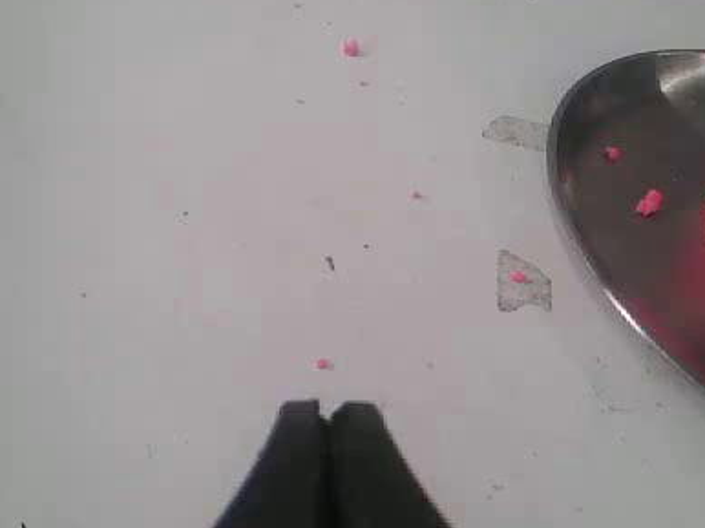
the plate near (x=612, y=289) depth estimate ... 33.0 centimeters
depth to the spot at (x=384, y=84) ... 40.2 centimeters
farther one between the spot at (x=192, y=24) and the spot at (x=629, y=368) ... the spot at (x=192, y=24)
the spot at (x=351, y=490) or the spot at (x=214, y=148) in front ... the spot at (x=351, y=490)
distance between the plate near (x=612, y=289) and the spot at (x=192, y=24) ... 21.6 centimeters
